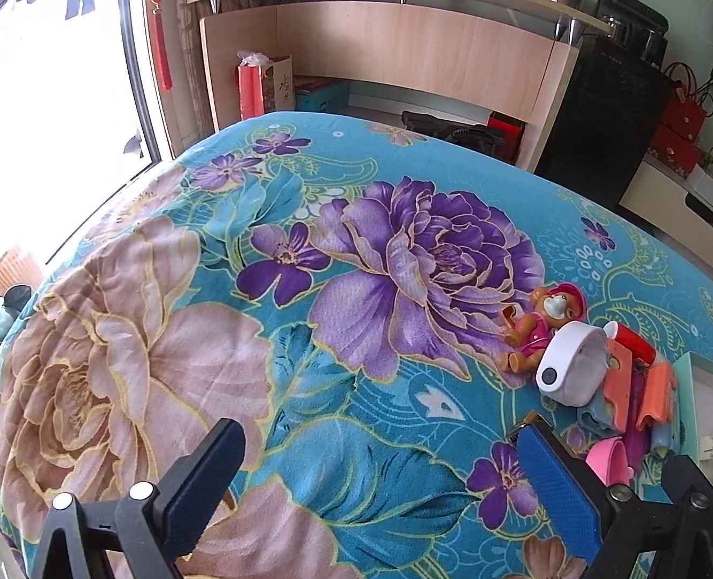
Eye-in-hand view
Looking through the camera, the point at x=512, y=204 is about 30 centimeters away.
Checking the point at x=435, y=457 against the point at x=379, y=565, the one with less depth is the point at x=379, y=565.
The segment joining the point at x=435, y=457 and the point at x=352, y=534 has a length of 6 centimeters.
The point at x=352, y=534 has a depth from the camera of 12 centimeters.
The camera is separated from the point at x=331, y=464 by 15 centimeters.
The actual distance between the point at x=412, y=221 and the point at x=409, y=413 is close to 16 centimeters.
